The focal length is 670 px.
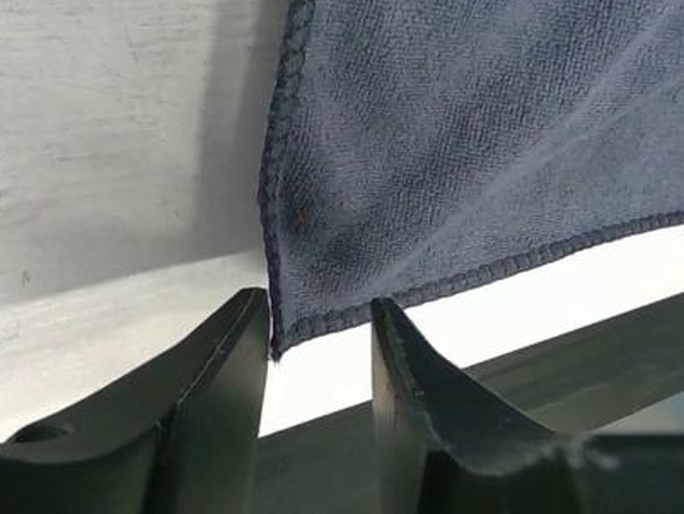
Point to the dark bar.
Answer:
(599, 361)

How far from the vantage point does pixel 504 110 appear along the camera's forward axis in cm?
15.4

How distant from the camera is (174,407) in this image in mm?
84

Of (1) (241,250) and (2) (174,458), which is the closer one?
(2) (174,458)

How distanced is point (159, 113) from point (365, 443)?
0.188m

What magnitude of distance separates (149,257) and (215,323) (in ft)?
0.125

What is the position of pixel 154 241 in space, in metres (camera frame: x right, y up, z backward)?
(-0.041, 0.003, -0.148)

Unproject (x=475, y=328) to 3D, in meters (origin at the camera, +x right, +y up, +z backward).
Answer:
(0.049, -0.026, -0.250)

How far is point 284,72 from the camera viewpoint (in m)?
0.125

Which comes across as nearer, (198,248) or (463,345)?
(198,248)

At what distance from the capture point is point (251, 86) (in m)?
0.130

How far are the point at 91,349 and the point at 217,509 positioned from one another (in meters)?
0.082

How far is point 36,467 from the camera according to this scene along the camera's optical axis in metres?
0.042

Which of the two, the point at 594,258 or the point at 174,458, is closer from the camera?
the point at 174,458

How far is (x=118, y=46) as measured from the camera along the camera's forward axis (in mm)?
112

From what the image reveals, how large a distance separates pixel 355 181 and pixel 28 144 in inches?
2.70

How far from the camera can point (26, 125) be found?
0.115 m

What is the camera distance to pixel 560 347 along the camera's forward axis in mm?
301
